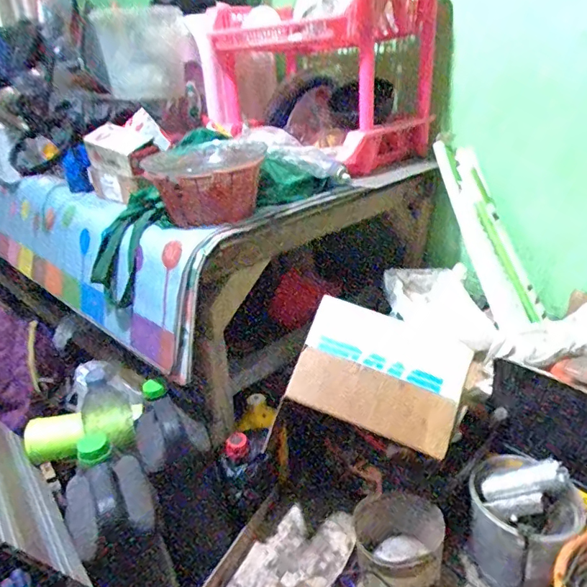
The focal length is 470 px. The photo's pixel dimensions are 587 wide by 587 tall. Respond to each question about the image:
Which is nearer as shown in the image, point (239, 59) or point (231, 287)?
point (231, 287)

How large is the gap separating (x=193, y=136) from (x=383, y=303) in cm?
57.0

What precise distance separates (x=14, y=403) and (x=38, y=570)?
60.3 centimetres

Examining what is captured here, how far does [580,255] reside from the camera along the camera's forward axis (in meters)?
1.015

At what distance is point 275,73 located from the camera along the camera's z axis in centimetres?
124.6

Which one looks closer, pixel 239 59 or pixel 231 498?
pixel 231 498

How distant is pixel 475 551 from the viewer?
2.578ft

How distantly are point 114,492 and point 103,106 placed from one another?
812mm

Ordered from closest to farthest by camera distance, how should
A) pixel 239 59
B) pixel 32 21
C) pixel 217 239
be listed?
pixel 217 239 → pixel 239 59 → pixel 32 21

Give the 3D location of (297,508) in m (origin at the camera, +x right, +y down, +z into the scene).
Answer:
(0.008, 0.430, 0.945)

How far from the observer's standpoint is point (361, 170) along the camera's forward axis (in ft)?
3.488

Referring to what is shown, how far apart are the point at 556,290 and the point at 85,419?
1.033 metres

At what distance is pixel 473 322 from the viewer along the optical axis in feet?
3.512

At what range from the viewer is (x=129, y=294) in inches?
33.34

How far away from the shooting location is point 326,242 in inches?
38.49

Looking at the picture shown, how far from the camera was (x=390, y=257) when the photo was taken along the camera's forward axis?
1.123 m

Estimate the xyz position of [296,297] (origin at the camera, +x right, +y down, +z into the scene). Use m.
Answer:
(0.005, 0.008, 0.987)

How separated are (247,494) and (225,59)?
975 millimetres

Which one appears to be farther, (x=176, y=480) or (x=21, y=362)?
(x=21, y=362)

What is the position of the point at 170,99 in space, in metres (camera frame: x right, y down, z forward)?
(-0.308, -0.487, 1.185)

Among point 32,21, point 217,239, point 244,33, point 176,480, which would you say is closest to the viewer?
point 217,239

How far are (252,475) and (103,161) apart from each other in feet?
2.367

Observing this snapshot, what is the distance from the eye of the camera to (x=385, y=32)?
996mm
